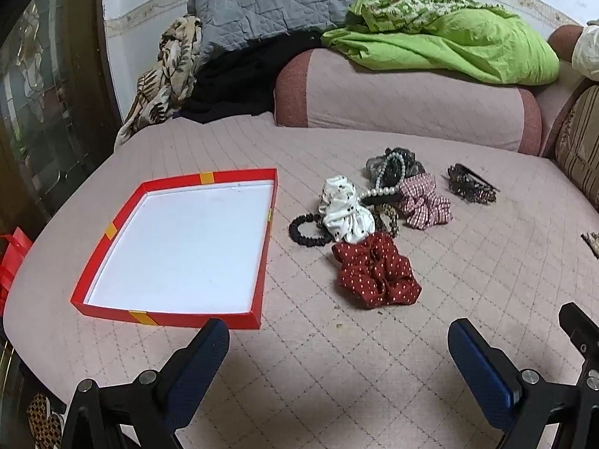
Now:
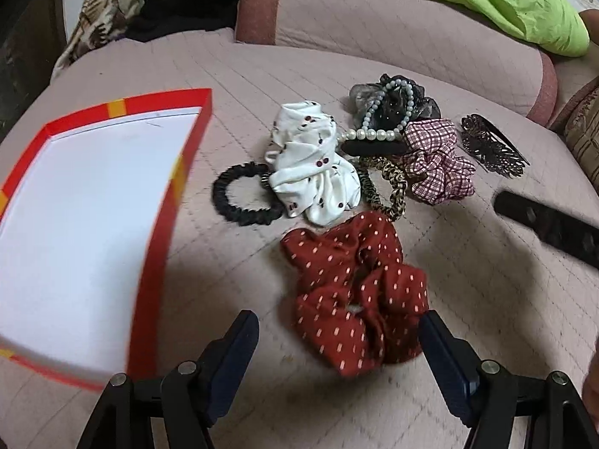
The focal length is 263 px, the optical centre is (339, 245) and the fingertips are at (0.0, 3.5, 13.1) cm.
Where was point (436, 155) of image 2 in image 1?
[420, 198]
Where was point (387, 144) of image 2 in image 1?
[390, 196]
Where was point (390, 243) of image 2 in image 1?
[390, 247]
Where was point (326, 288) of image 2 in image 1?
[356, 266]
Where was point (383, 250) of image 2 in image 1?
[385, 250]
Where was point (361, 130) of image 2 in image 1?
[374, 190]
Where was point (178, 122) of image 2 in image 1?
[257, 190]
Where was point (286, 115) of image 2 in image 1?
[329, 185]
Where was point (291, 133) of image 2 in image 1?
[332, 195]
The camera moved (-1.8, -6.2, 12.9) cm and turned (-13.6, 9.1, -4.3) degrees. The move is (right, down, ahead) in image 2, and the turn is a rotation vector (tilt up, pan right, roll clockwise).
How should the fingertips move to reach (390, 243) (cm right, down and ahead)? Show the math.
Match in image 1: (390, 247)
Lens distortion: small
Corrected for the turn = (390, 247) rotated by (13.6, -9.1, 4.3) degrees = (350, 186)
Disparity in y = 186 - 243 = -57 px
Pixels from centre = 186 - 245 = -59 px
Depth = (focal length · move down - pixels from centre · move ahead) / disparity = (263 · (-6.2) - (-59) · 12.9) / (-57) = (-1630.6 - (-761.1)) / (-57) = -869.5 / (-57) = 15.3 cm
Right of the camera = (x - centre x) · depth / focal length = (390 - 339) · 15.3 / 263 = 3.0 cm
Down from the camera = (y - centre y) · depth / focal length = (243 - 245) · 15.3 / 263 = -0.1 cm
From the fingertips = (right, down, depth) - fingertips = (3.0, -0.1, 15.3) - (0.0, 3.5, 13.1) = (3.0, -3.6, 2.2) cm
If I closed now, would that point be between the fingertips? no
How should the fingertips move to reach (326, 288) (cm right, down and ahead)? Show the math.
Match in image 1: (356, 266)
Lens distortion: small
Corrected for the turn = (356, 266) rotated by (13.6, -9.1, 4.3) degrees = (315, 203)
Disparity in y = 203 - 288 = -85 px
Pixels from centre = 203 - 245 = -42 px
Depth = (focal length · move down - pixels from centre · move ahead) / disparity = (263 · (-6.2) - (-42) · 12.9) / (-85) = (-1630.6 - (-541.8)) / (-85) = -1088.8 / (-85) = 12.8 cm
Right of the camera = (x - centre x) · depth / focal length = (326 - 339) · 12.8 / 263 = -0.6 cm
Down from the camera = (y - centre y) · depth / focal length = (288 - 245) · 12.8 / 263 = 2.1 cm
From the fingertips = (right, down, depth) - fingertips = (-0.6, 2.1, 12.8) - (0.0, 3.5, 13.1) = (-0.6, -1.4, -0.3) cm
If I closed now, would that point be between the fingertips? maybe
